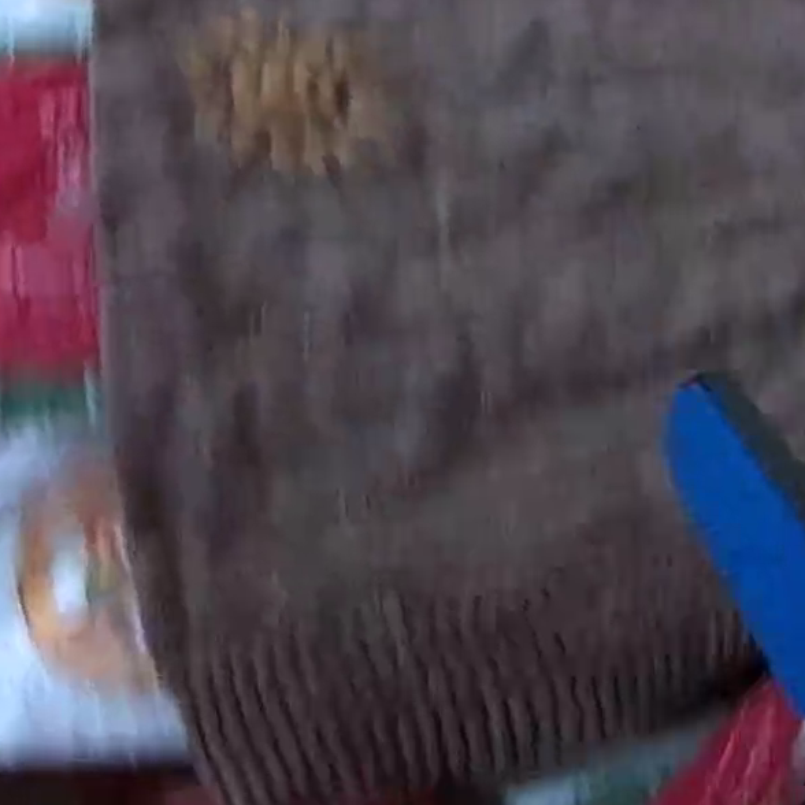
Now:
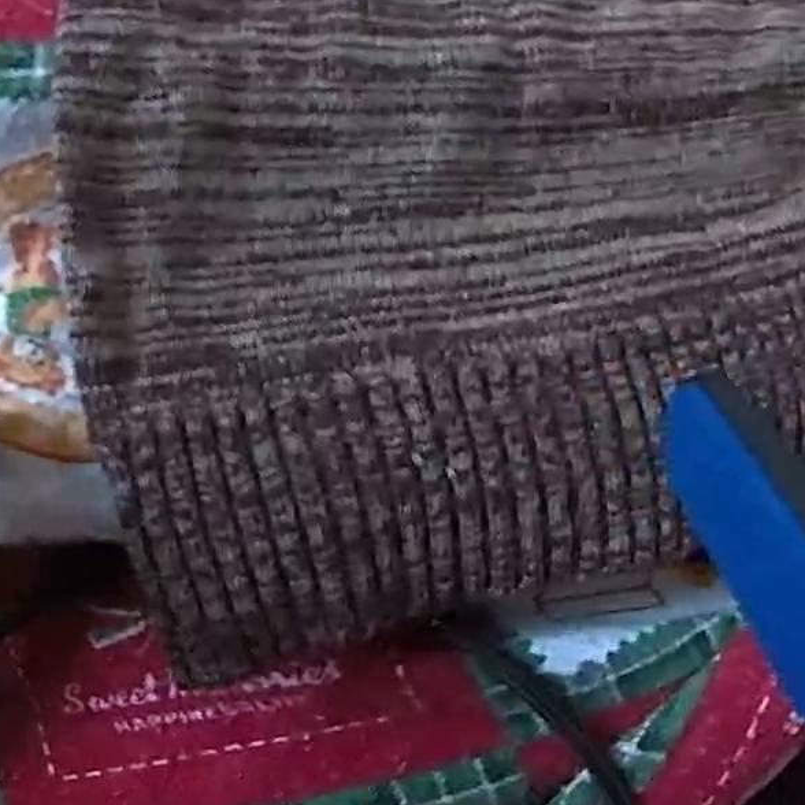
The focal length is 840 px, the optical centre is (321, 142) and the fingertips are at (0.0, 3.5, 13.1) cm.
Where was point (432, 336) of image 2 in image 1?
[413, 590]
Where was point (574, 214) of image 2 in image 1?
[528, 482]
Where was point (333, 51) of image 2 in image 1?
[325, 374]
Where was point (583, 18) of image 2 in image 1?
[534, 309]
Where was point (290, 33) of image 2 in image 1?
[290, 363]
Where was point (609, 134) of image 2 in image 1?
[557, 413]
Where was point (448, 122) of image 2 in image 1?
[422, 423]
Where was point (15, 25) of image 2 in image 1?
[66, 352]
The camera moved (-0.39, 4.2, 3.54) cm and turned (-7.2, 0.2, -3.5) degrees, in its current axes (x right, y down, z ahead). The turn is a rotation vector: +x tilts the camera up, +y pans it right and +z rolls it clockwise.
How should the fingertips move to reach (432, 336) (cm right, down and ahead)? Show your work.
In image 1: (413, 590)
Lens distortion: too large to triangulate
Depth ≈ 12.3 cm
Right of the camera = (x - centre x) * depth / focal length = (432 - 321) * 12.3 / 840 = 1.6 cm
Down from the camera = (y - centre y) * depth / focal length = (336 - 142) * 12.3 / 840 = 2.8 cm
Offset = (right, down, depth) - fingertips = (1.6, 2.8, 12.3) - (0.0, 3.5, 13.1) = (1.6, -0.7, -0.8) cm
Would closing now pinch that exact spot? yes
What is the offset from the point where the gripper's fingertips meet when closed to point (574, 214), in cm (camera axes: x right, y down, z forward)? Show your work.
In image 1: (528, 482)
Lens distortion: too large to triangulate
Depth ≈ 13.7 cm
Right of the camera ≈ 4.3 cm
Down from the camera ≈ 1.2 cm
Offset = (right, down, depth) - fingertips = (4.3, 1.2, 13.7) - (0.0, 3.5, 13.1) = (4.3, -2.3, 0.6) cm
Would closing now pinch that exact spot? no
